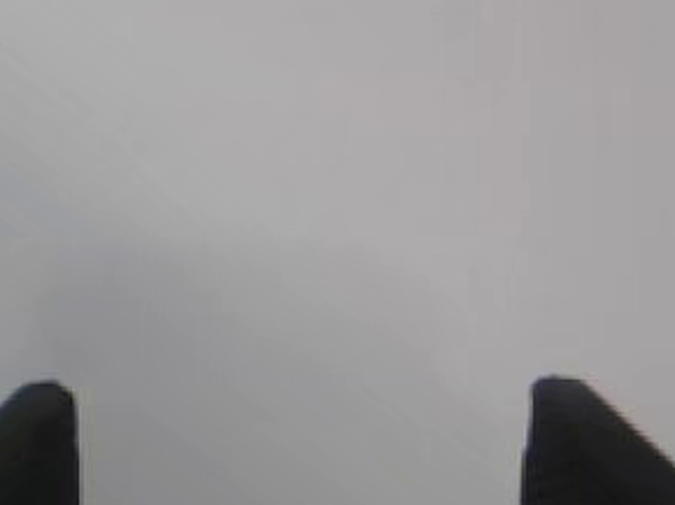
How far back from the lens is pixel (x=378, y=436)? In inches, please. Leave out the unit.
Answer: 10.9
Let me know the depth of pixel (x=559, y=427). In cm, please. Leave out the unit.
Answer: 10.9
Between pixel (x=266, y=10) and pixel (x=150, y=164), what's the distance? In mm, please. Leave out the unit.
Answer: 43
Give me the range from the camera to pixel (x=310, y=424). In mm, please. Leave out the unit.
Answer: 271
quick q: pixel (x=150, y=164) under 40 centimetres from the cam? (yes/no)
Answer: Yes
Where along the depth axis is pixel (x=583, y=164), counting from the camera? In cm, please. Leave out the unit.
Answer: 28.4
